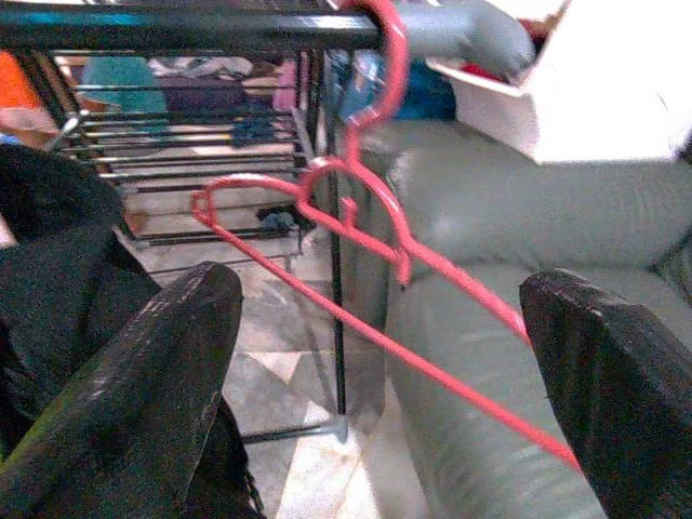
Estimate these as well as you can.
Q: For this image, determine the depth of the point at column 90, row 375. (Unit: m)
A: ~0.061m.
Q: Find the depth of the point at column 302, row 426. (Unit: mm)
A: ~934mm.
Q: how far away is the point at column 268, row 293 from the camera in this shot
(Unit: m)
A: ~1.296m.
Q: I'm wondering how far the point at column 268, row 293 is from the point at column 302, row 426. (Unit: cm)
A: ~46.3cm.
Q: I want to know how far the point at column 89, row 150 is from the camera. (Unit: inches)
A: ~38.2in.
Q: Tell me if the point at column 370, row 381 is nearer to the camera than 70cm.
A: No.
